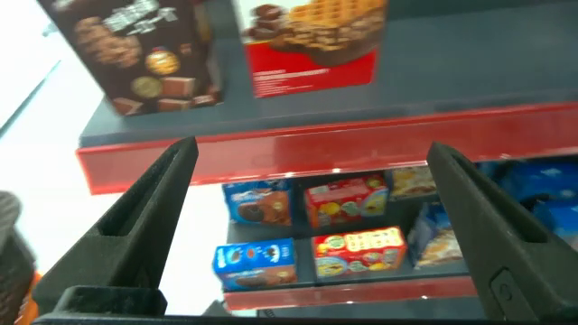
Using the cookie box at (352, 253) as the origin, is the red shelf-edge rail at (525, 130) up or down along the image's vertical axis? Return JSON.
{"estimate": "up"}
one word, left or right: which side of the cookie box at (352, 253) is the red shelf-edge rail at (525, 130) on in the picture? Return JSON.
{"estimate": "right"}
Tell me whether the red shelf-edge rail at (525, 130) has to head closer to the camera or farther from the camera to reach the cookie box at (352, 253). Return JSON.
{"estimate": "farther"}
